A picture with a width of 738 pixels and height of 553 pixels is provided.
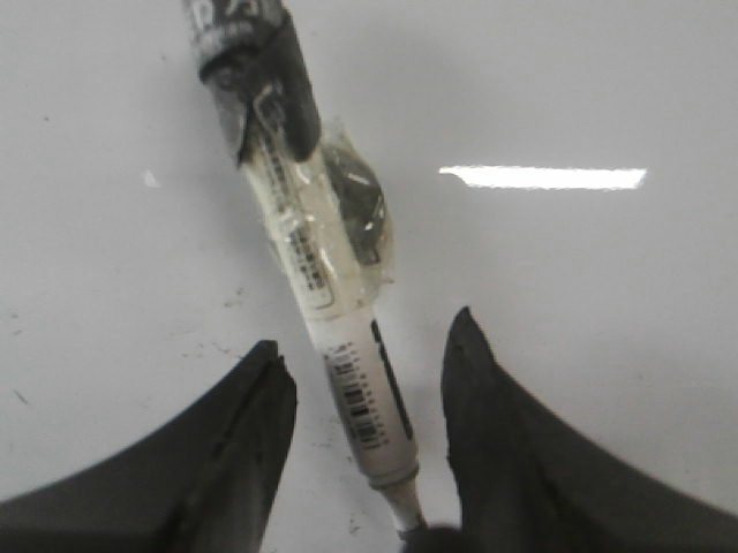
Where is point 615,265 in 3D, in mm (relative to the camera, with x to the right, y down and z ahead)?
(58, 3, 136)

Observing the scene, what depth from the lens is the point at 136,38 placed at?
13.7cm

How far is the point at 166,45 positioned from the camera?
0.450 ft

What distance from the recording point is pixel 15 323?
14.6 centimetres

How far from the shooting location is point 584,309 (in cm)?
13.7

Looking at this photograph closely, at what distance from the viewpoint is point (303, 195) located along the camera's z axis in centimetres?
11.3

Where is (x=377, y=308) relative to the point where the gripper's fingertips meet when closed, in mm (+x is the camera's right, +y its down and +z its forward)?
(2, -20, 23)

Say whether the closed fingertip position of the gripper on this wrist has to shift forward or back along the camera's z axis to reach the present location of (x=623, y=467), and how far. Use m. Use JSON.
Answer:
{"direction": "back", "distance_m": 0.046}

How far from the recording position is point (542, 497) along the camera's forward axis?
0.204 ft

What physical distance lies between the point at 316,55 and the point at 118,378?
0.09m

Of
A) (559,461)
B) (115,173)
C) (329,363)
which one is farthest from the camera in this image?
(115,173)

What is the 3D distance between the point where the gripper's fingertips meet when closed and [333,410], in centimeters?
2.9

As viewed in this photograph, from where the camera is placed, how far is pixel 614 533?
5.3 centimetres

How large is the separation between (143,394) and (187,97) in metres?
0.07

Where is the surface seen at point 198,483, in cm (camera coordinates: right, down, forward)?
(-1.9, 2.5, 6.3)

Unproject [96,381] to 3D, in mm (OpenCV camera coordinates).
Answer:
(-70, 33, 146)

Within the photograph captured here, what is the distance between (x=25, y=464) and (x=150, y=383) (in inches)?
1.60

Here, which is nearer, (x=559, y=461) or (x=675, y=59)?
(x=559, y=461)

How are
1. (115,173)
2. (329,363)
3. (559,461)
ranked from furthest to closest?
(115,173)
(329,363)
(559,461)

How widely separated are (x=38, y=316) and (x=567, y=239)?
5.23 inches

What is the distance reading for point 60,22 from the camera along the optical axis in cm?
13.8

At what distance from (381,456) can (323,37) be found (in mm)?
96

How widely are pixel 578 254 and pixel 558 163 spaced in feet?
0.07

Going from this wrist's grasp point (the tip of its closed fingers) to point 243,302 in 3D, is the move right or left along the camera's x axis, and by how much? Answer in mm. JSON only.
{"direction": "left", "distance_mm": 31}

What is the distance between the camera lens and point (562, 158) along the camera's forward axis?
134 millimetres

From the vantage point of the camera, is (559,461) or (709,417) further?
(709,417)
